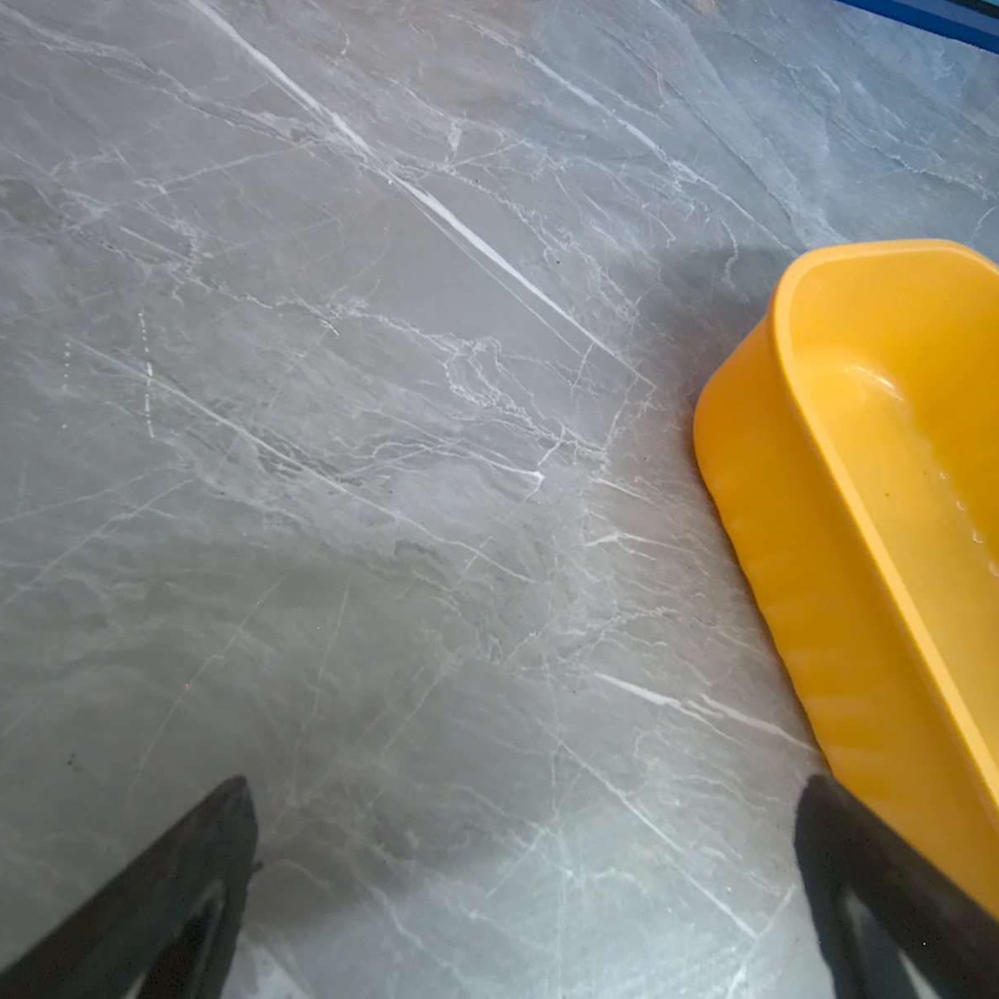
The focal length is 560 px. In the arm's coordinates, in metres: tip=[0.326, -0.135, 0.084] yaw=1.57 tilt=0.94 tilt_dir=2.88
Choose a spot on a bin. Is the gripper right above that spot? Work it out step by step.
Bin: at (788, 606)
Spot straight below the gripper: (442, 795)
Offset right in the image ≈ 0.112 m
Offset up in the image ≈ 0.053 m
Image right, in the arm's axes = (cos(yaw), sin(yaw)) = (cos(1.57), sin(1.57)) = (0.001, 1.000)
Image up, in the arm's axes = (-sin(yaw), cos(yaw)) = (-1.000, 0.001)
Move = offset right * image right + offset up * image up = 0.112 * (0.001, 1.000) + 0.053 * (-1.000, 0.001) = (-0.053, 0.112) m
Goal = tip + move = (0.326, -0.135) + (-0.053, 0.112) = (0.273, -0.023) m
Length of the move = sqrt((-0.053)^2 + 0.112^2) = 0.124 m
Lined up (within 0.02 m)? 0.124 >= 0.02, so no
